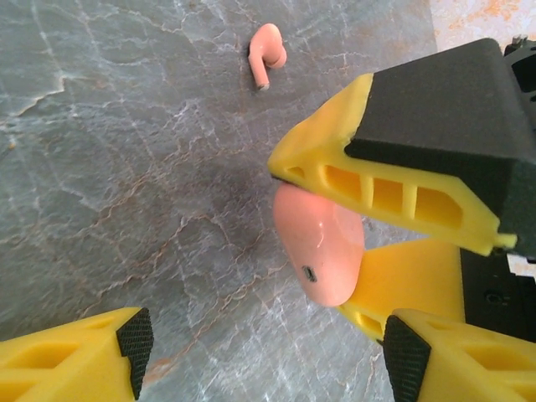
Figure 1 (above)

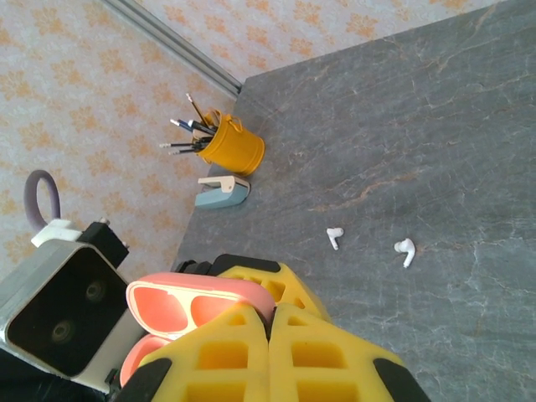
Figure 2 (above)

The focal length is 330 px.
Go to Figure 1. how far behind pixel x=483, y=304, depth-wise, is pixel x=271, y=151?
It's 5.5 centimeters deeper.

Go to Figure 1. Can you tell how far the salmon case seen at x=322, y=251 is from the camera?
Maybe 10.3 centimeters.

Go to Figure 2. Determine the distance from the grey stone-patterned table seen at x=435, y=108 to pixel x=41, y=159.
It comes to 71.0 centimeters.

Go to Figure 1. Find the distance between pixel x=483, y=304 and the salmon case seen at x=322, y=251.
About 6.2 centimeters.

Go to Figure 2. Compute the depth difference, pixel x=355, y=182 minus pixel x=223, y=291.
by 38.6 centimeters

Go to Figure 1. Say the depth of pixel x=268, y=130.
Estimated at 16.9 centimeters.

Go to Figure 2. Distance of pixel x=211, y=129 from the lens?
Pixel x=211, y=129 sits about 63.3 centimeters away.

